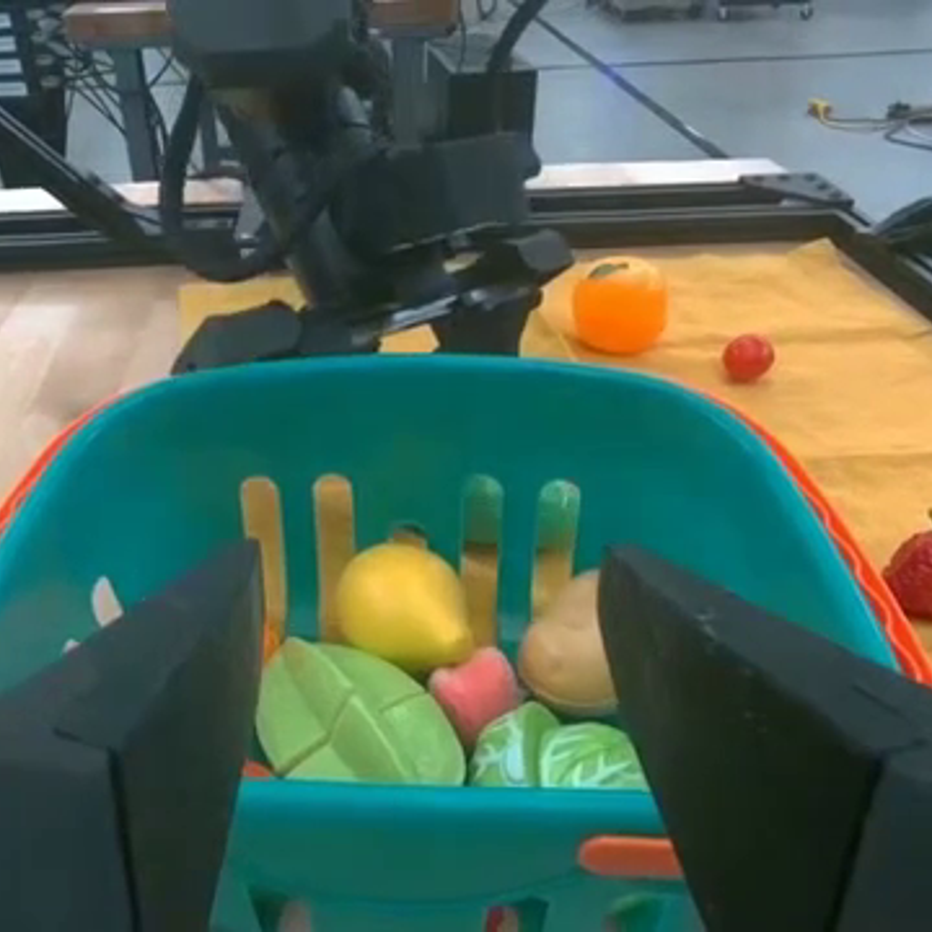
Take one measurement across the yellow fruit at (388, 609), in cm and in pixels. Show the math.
Physical span ≈ 4.3 cm
Endpoints: (339, 618), (464, 597)
Span in pixels = √((464 - 339)² + (618 - 597)²) = 127 px
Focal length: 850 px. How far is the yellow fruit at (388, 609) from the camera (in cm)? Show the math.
Distance from the camera = focal length × physical span / span in pixels = 850 × 4.3 / 127 = 28.8 cm
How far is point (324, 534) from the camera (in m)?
0.30
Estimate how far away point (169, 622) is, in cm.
8.3
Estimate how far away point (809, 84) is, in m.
3.67
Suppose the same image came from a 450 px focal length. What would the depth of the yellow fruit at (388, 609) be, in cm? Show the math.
Distance from the camera = focal length × physical span / span in pixels = 450 × 4.3 / 127 = 15.2 cm
